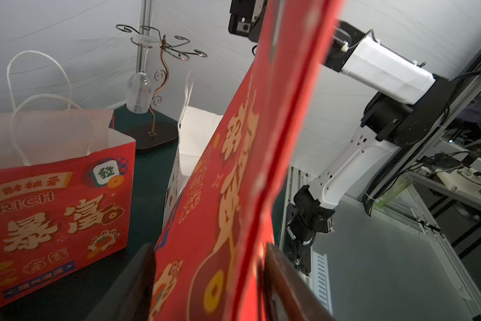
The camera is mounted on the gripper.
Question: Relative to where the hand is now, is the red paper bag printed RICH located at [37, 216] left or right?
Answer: left

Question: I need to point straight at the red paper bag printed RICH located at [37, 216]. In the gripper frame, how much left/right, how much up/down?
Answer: 0.243 meters left; 0.146 meters down

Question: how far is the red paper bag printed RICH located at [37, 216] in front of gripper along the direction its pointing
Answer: 0.162 meters

